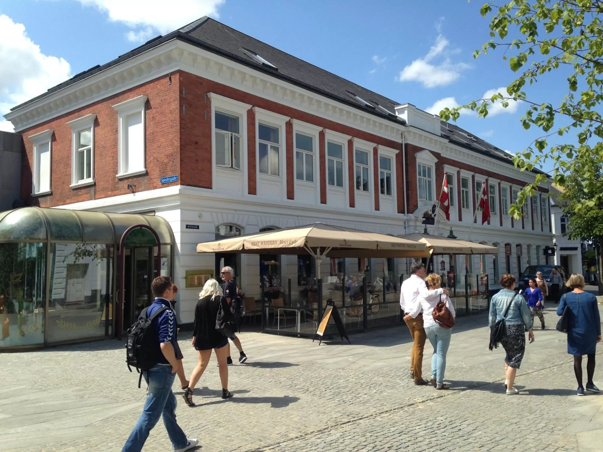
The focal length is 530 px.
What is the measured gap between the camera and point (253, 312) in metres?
16.6

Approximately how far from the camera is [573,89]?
9195 mm

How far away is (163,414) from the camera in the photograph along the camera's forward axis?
5.19m

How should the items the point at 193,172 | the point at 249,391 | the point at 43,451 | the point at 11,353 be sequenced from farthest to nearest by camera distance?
the point at 193,172 → the point at 11,353 → the point at 249,391 → the point at 43,451

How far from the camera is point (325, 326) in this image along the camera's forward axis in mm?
12195

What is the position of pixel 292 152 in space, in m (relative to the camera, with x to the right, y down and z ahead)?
(-0.34, -2.72, 19.64)

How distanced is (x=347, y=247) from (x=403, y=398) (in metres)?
7.66

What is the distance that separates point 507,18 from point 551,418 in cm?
654

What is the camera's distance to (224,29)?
21500 mm

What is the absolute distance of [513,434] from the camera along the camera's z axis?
5863mm

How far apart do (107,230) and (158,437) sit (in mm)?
8659

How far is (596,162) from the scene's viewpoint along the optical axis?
10.6 meters

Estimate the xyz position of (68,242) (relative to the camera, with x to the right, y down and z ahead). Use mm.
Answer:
(-5707, 396, 12898)

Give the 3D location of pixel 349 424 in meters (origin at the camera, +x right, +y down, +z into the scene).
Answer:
(0.58, 2.37, 6.27)

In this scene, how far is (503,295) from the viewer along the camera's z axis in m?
7.76

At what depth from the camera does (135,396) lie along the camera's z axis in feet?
25.6

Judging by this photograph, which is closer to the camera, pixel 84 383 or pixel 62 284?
pixel 84 383

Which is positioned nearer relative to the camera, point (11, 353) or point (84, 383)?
point (84, 383)

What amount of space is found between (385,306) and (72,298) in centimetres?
859

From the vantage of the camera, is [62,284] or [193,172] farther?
[193,172]

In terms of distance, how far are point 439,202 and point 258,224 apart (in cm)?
1214

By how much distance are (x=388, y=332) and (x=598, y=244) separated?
71.6 ft

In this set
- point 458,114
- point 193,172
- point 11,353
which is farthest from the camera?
point 193,172
